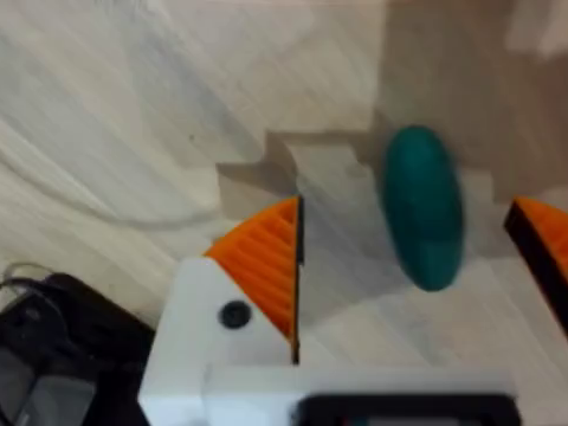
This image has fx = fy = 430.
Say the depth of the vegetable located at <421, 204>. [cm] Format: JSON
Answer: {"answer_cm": 17.2}
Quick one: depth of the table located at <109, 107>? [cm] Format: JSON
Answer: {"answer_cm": 18.5}
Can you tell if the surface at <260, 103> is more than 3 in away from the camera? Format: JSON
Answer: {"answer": true}
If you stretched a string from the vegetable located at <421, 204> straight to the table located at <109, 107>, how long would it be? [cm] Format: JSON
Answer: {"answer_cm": 13.6}
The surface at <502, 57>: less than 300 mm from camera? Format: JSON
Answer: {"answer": true}
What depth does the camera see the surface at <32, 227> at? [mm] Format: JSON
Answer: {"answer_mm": 223}
